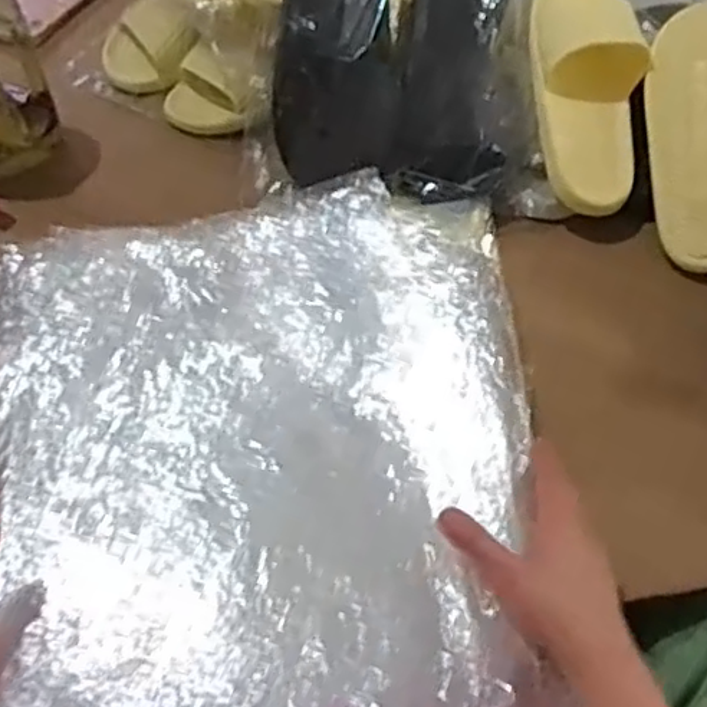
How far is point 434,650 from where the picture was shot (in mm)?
511

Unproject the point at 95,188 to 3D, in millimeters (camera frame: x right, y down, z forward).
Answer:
(-241, -161, 859)

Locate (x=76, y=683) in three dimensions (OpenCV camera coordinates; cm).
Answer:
(-14.9, 18.3, 50.7)

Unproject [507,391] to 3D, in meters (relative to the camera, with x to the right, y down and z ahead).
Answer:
(0.117, 0.027, 0.616)

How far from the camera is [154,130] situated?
34.58 inches

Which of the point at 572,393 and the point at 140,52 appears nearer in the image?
the point at 572,393

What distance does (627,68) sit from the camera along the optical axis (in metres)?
0.781

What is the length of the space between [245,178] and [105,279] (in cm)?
20.7

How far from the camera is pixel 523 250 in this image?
0.787m

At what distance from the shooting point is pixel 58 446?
582mm

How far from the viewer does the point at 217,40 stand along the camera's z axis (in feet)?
2.832

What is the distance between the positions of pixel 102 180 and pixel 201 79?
0.152 metres

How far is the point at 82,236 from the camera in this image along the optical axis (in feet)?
2.181

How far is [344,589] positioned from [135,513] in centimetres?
14.0

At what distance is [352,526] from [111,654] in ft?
0.509

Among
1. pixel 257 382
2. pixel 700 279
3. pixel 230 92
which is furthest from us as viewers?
pixel 230 92

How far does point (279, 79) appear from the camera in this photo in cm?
79.0

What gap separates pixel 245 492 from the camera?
57.4cm

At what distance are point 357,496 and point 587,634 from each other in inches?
6.95

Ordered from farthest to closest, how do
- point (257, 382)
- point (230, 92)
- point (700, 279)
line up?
point (230, 92) > point (700, 279) > point (257, 382)

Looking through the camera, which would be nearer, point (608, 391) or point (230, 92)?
point (608, 391)

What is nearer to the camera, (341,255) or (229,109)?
(341,255)

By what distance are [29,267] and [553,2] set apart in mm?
552
